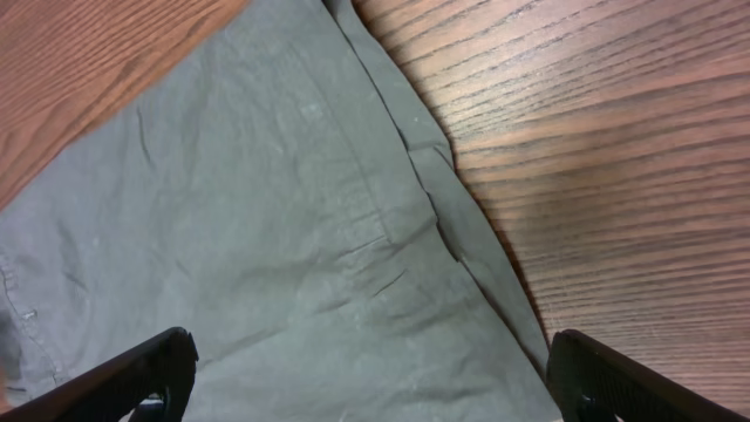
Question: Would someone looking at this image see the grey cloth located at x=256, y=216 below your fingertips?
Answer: no

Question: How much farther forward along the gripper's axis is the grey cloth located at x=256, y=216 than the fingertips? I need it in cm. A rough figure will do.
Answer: 17 cm

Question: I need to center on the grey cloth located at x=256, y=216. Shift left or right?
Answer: left

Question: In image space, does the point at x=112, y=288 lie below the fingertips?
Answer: no

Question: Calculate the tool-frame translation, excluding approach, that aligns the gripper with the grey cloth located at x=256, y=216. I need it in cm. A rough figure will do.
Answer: 8 cm to the left / 4 cm down

